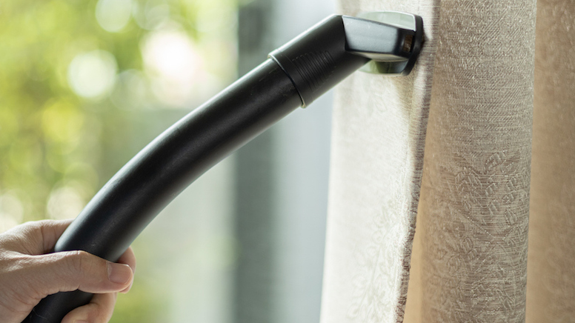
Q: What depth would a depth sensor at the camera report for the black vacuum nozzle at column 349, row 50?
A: roughly 52.0 cm
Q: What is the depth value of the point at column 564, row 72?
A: roughly 60.7 cm
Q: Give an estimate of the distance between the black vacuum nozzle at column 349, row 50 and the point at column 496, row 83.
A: roughly 10.6 cm
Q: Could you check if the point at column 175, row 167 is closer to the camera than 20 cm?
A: no
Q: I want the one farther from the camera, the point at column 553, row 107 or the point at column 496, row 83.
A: the point at column 553, row 107
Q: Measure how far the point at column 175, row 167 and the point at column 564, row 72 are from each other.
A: roughly 34.8 cm
